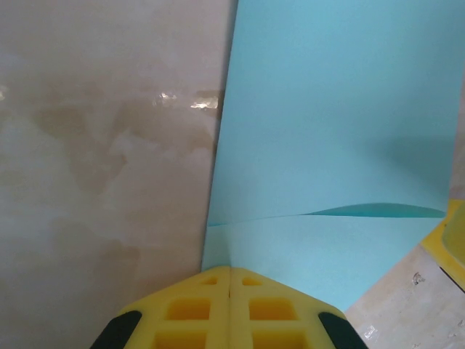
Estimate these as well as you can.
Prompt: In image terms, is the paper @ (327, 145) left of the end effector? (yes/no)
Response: no

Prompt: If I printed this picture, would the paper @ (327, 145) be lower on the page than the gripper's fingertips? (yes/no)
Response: no

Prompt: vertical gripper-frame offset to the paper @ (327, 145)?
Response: up 0.040 m

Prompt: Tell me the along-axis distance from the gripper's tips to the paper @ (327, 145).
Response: 0.021 m

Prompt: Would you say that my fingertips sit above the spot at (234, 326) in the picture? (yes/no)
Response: yes

